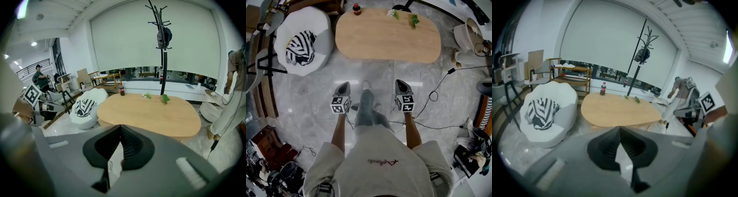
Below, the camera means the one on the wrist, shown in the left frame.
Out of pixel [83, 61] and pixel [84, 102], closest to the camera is pixel [84, 102].
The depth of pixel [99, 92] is 111.3 cm.
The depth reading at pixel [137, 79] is 147.9 cm.
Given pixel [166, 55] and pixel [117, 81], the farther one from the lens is pixel [117, 81].
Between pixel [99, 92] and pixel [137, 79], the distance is 99.1 cm.
